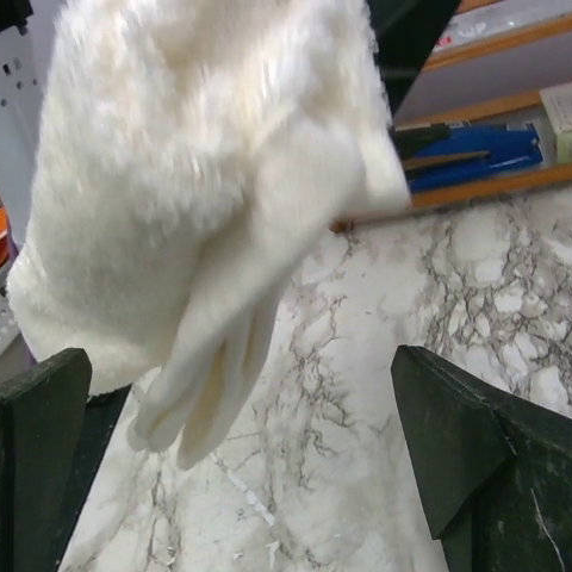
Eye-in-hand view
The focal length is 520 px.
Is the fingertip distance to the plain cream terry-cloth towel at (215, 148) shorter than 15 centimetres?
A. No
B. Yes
B
